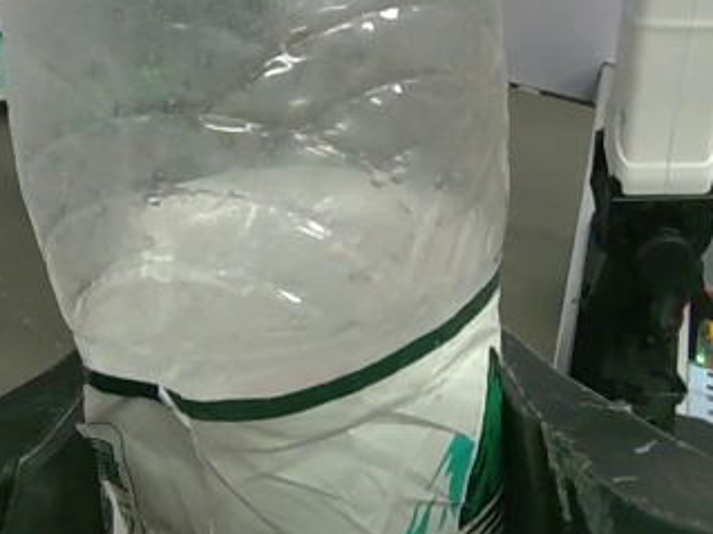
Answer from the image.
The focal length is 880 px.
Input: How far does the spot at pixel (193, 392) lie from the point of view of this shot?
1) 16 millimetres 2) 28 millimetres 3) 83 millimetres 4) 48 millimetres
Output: 3
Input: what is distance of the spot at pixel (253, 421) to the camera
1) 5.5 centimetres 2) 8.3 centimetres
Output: 2
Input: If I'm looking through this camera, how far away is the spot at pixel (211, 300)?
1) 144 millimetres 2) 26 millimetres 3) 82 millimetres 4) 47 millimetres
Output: 3
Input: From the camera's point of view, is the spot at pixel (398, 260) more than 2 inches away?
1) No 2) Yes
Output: 2
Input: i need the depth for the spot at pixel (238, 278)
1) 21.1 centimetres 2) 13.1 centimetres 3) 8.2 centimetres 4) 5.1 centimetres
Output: 3
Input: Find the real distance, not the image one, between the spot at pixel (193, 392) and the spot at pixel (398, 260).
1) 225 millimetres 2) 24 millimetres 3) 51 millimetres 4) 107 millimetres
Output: 2
